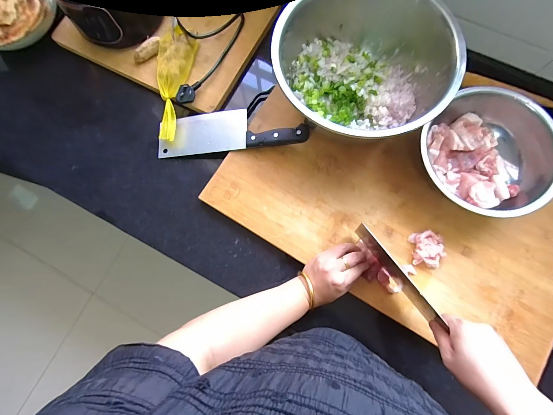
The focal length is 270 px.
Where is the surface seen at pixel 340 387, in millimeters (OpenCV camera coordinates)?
(44, 122, 178)

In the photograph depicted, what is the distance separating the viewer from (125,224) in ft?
1.616

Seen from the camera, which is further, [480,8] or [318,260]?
[480,8]

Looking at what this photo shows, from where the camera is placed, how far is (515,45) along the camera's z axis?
17.96 inches

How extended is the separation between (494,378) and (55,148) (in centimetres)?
76.0

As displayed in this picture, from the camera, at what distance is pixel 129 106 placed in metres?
0.536

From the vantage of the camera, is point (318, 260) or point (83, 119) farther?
point (83, 119)

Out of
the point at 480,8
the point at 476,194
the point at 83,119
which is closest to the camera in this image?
the point at 476,194

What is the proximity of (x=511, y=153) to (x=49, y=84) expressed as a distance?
897 millimetres

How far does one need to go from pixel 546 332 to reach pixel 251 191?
1.669 ft

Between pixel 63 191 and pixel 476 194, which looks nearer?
pixel 476 194

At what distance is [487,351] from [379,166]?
0.298 meters

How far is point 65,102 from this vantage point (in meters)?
0.550

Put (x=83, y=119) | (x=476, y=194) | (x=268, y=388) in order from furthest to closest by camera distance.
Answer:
(x=83, y=119)
(x=476, y=194)
(x=268, y=388)

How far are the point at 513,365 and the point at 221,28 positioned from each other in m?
0.698

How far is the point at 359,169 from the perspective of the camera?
0.468m

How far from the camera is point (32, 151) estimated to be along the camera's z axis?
20.40 inches

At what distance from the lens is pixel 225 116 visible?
497 millimetres

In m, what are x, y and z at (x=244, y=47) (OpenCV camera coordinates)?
(-0.064, -0.317, 0.531)

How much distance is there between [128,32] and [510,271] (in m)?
0.803

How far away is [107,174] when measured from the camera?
0.509m

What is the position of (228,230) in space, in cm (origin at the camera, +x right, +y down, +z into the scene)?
(-8.5, 4.1, 47.0)

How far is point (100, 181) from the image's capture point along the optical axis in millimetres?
505
